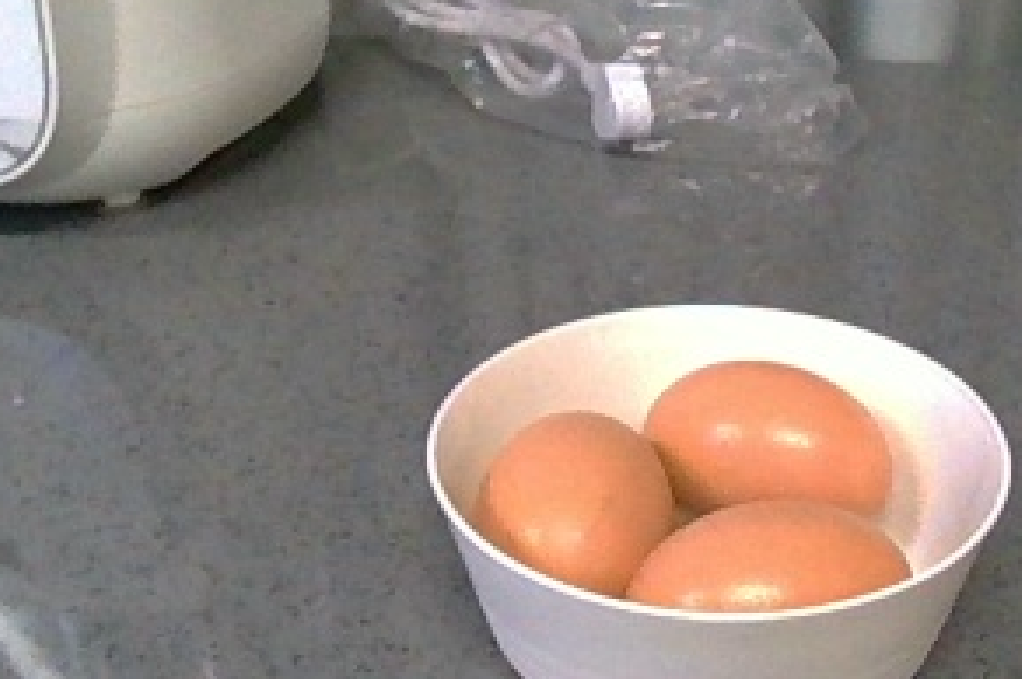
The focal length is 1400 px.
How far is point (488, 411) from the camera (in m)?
0.303
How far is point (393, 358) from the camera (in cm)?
41.4
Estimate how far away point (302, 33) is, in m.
0.557
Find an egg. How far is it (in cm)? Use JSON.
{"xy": [750, 558], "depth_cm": 25.6}
